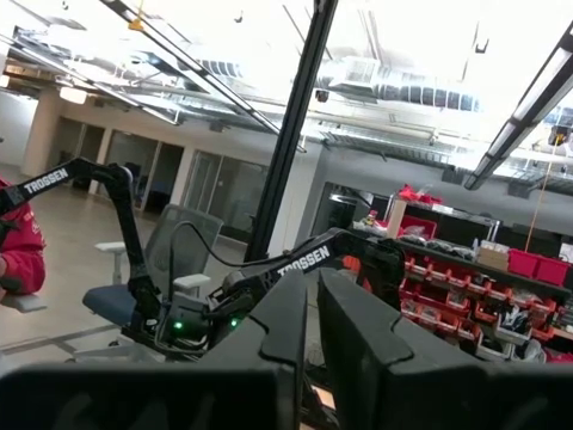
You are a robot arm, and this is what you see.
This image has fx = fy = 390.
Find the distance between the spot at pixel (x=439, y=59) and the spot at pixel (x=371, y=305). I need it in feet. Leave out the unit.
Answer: 12.7
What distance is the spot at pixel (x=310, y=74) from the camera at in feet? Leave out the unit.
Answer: 2.7
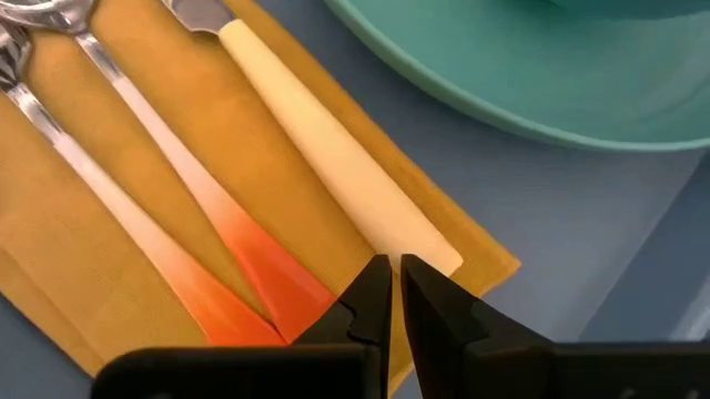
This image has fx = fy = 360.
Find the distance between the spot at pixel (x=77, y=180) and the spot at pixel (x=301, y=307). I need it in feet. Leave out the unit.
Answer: 0.3
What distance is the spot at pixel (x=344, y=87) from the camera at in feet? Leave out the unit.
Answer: 0.5
